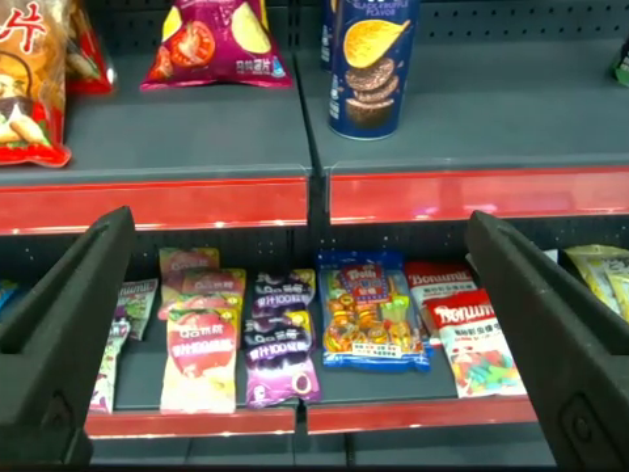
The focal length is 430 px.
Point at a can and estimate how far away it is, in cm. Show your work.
Pixel: (374, 21)
Edge pixels: (333, 60), (407, 73)
Apparent size = sqrt((407 - 333)^2 + (73 - 60)^2) = 75 px
True size ≈ 6.2 cm
Distance from the camera = focal length * true size / apparent size = 430 * 6.2 / 75 = 35.5 cm
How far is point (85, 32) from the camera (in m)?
0.475
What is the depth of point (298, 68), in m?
0.525
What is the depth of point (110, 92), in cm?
48.6
